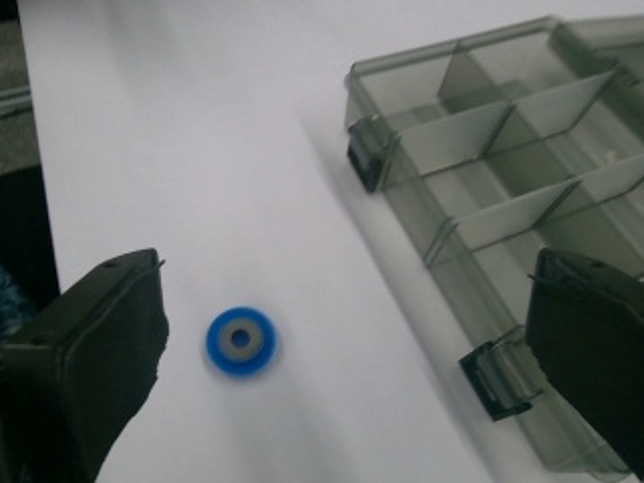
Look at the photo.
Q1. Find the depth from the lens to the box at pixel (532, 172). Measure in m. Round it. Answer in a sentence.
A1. The camera sees the box at pixel (532, 172) at a depth of 0.22 meters.

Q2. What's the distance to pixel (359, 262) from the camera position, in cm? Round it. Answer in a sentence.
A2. Seen from the camera, pixel (359, 262) lies at a depth of 21 centimeters.

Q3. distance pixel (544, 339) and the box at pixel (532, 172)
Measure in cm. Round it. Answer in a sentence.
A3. A string stretched from pixel (544, 339) to the box at pixel (532, 172) would measure 15 centimeters.

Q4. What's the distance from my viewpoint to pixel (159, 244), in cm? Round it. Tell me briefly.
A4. Pixel (159, 244) has a depth from the camera of 21 centimeters.

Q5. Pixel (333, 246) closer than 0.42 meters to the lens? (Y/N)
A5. Y

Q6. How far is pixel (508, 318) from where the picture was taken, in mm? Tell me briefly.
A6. The range from the camera to pixel (508, 318) is 158 millimeters.

